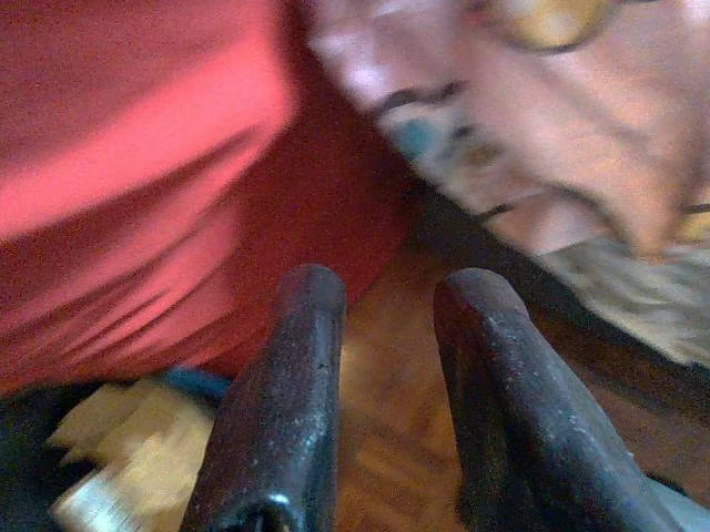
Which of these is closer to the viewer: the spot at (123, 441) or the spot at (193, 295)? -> The spot at (193, 295).
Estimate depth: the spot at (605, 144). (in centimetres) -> Approx. 20.8 cm.
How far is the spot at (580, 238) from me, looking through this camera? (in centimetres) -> Approx. 26.2 cm.
